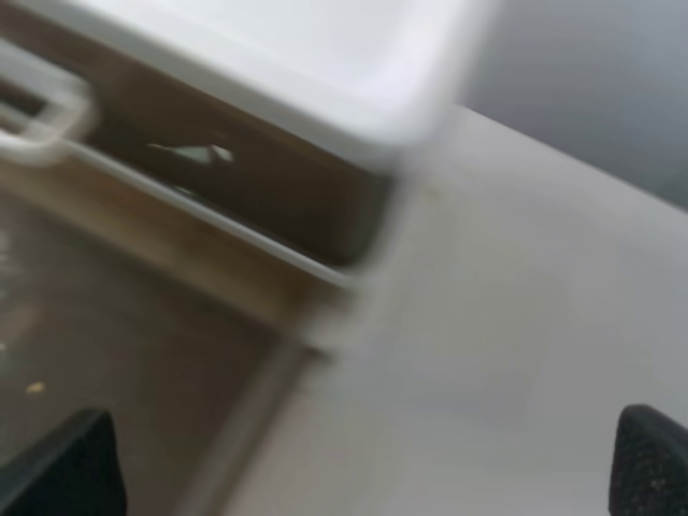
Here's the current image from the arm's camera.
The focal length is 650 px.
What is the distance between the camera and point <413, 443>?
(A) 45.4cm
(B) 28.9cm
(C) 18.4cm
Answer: (A) 45.4cm
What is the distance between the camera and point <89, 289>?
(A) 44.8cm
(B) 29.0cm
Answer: (A) 44.8cm
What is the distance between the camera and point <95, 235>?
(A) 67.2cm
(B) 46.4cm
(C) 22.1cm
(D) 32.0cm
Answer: (B) 46.4cm
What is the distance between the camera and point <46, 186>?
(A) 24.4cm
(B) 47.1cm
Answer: (B) 47.1cm
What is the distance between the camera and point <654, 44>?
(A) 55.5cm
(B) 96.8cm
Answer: (A) 55.5cm
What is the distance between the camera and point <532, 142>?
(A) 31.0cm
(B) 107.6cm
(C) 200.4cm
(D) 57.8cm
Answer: (D) 57.8cm
